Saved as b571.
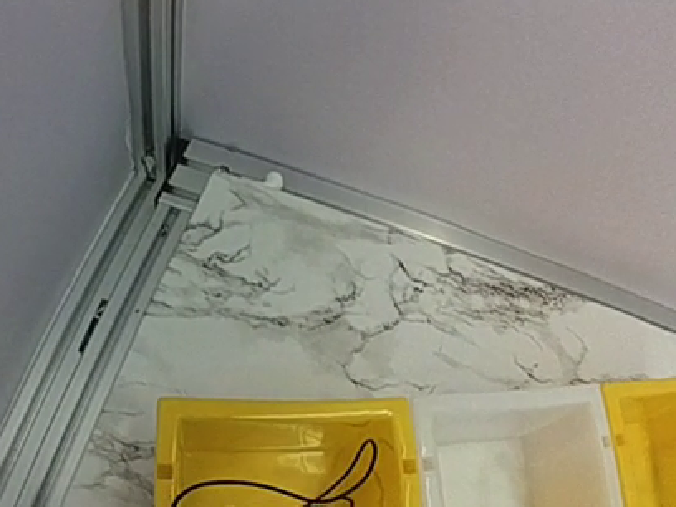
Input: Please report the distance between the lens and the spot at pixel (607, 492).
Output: 10.4 in
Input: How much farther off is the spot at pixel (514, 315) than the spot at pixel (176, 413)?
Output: 6.7 in
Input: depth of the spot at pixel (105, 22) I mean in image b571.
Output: 11.9 in
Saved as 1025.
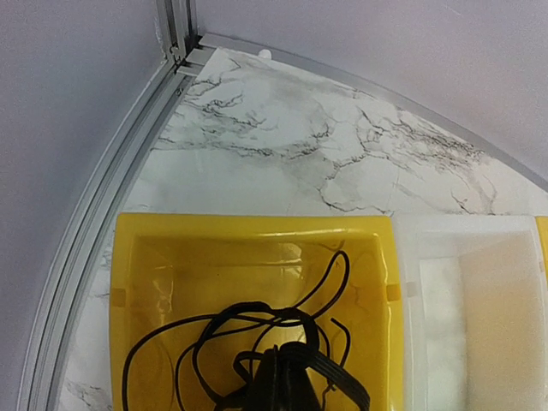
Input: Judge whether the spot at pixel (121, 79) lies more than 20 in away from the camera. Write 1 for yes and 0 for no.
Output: 0
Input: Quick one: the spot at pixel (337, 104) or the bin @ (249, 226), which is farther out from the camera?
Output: The spot at pixel (337, 104)
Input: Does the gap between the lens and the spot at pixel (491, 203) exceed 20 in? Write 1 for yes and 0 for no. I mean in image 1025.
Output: 0
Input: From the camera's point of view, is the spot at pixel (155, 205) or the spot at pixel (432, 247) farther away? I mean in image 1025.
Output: The spot at pixel (155, 205)
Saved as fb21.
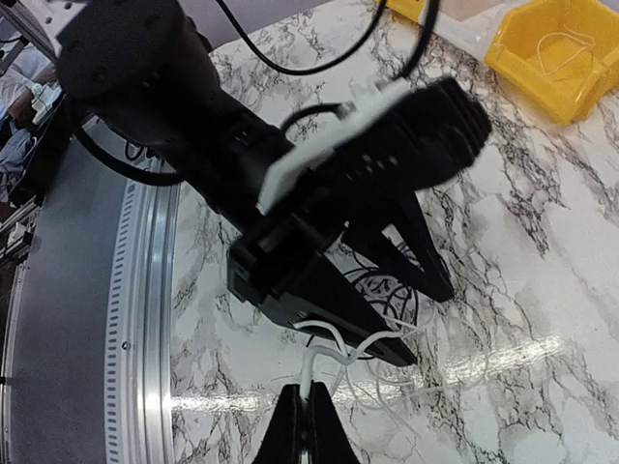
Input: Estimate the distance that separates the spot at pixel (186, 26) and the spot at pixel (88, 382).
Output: 18.3 in
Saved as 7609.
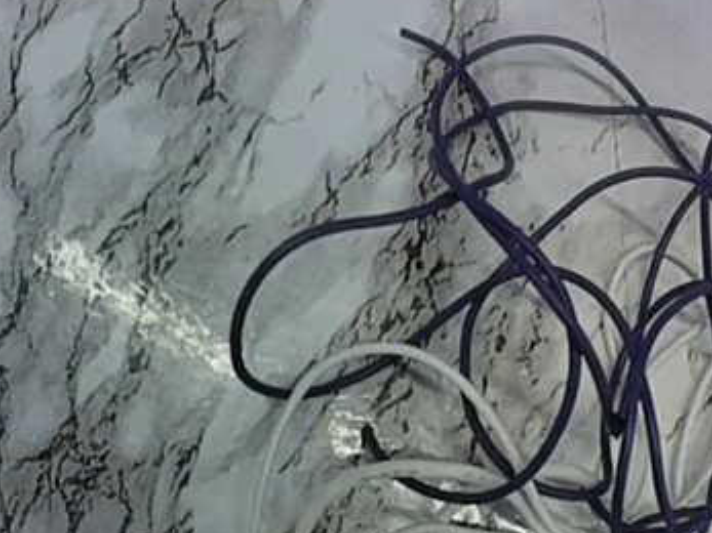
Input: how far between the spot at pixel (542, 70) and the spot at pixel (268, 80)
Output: 2.3 in
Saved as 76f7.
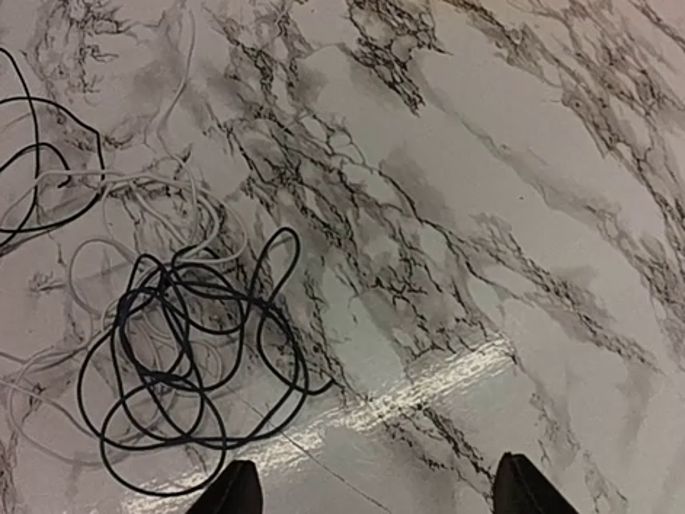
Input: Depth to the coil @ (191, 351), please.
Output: 9.1 in
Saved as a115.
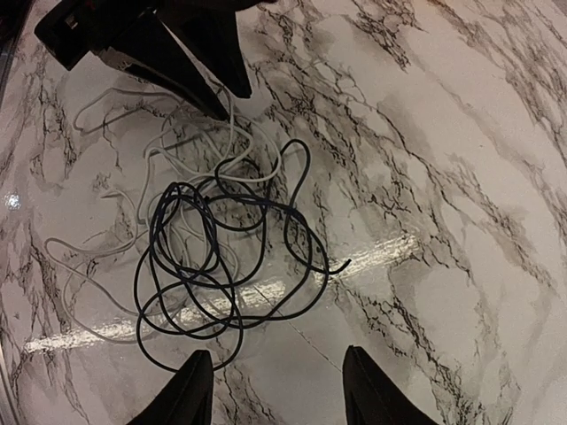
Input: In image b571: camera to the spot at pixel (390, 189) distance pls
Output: 17.2 in
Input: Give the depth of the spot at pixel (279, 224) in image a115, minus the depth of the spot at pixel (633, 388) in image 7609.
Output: 2.0 in
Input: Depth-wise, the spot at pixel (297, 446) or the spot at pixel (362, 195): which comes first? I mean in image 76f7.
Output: The spot at pixel (297, 446)
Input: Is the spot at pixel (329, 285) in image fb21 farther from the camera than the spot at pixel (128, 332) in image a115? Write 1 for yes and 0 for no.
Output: 0
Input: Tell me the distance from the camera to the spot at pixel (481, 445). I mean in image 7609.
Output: 4.8 in
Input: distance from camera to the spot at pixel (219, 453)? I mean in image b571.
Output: 11.9 in
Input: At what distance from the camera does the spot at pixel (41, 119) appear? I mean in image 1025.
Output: 5.9 in
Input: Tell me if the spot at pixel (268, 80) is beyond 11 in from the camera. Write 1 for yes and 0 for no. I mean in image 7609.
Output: 0
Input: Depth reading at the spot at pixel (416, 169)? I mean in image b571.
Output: 16.2 in
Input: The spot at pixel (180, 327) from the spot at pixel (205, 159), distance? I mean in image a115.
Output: 4.1 in
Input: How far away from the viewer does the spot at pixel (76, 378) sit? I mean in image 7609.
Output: 4.7 in
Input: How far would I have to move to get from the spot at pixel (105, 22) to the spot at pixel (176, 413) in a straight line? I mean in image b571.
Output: 9.2 in
